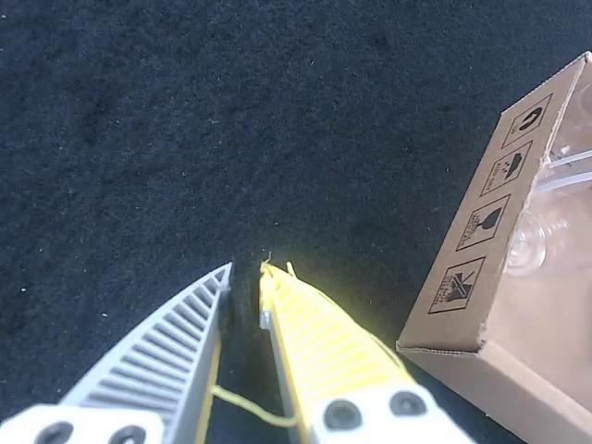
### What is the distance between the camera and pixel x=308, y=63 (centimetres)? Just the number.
21.2

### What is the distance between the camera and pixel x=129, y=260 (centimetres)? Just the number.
15.9

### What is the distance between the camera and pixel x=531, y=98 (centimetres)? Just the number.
21.1

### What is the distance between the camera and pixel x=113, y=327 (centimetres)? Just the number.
15.1

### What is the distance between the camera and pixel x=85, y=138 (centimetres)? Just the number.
16.9

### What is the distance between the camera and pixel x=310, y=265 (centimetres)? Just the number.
17.8

